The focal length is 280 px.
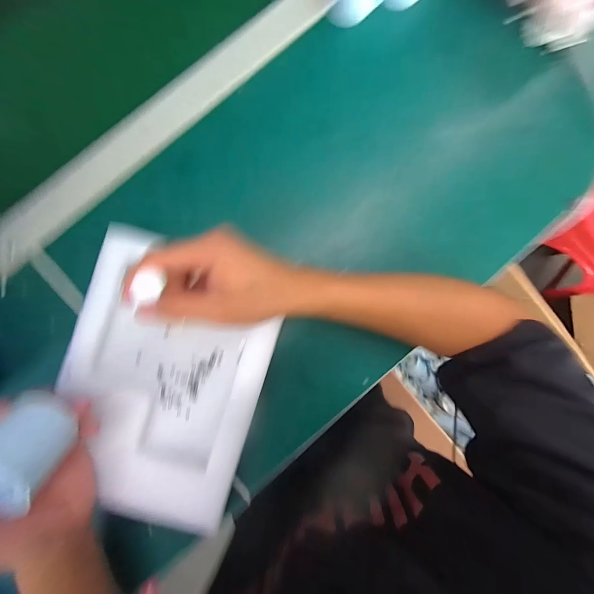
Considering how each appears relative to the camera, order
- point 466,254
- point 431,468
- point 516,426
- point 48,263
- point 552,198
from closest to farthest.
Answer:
point 516,426 < point 431,468 < point 48,263 < point 552,198 < point 466,254

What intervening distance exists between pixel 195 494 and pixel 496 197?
574mm

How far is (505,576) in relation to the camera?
15.1 centimetres

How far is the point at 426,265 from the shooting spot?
0.554 meters

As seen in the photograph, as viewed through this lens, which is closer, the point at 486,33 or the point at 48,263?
the point at 48,263

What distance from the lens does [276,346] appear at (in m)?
0.308

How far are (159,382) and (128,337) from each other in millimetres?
55

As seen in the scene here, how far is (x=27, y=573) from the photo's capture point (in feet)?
0.745

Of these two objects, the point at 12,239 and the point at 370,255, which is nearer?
the point at 12,239

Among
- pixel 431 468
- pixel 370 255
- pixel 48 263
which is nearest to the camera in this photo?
pixel 431 468

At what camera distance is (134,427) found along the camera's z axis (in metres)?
0.283

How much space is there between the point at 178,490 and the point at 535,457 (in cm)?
28.9

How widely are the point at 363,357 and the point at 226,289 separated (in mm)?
186

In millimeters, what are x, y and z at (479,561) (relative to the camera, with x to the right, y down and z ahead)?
(104, 151, 161)

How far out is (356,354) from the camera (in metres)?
0.320

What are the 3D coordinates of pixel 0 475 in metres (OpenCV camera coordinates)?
(-0.197, 0.118, 0.188)

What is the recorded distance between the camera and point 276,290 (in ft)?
0.716

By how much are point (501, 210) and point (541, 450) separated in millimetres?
409

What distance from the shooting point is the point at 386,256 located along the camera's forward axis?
58.1 centimetres

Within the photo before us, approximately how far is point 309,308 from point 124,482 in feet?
0.795

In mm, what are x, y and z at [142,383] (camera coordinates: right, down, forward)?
(-159, 90, 291)

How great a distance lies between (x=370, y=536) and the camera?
20.8 centimetres

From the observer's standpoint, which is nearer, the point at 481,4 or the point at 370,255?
the point at 481,4
